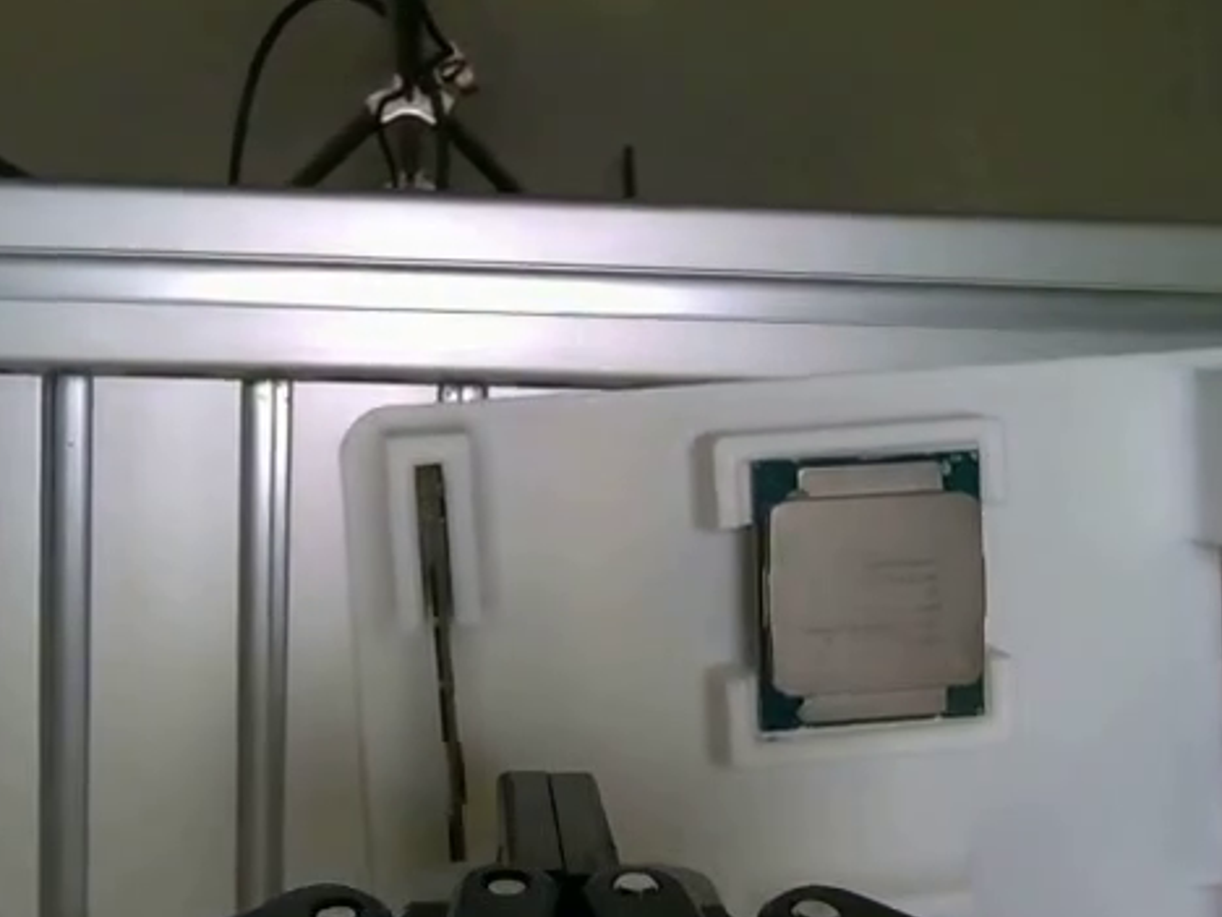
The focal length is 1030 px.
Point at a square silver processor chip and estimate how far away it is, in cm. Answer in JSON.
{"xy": [873, 565], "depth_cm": 19.2}
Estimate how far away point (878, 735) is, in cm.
19.8
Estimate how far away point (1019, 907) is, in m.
0.21
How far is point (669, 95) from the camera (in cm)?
106.6
